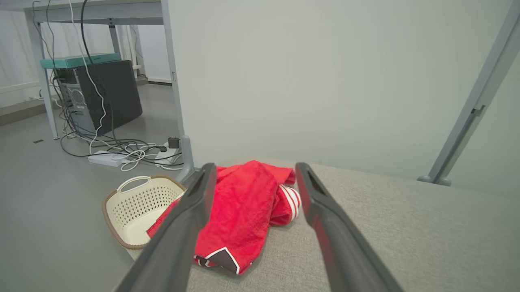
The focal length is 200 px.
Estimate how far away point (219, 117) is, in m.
0.803
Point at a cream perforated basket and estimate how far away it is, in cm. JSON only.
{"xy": [134, 206], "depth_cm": 74.8}
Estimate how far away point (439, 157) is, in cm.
65.9
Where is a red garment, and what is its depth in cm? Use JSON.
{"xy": [257, 203], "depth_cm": 26.0}
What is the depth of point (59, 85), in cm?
124.5
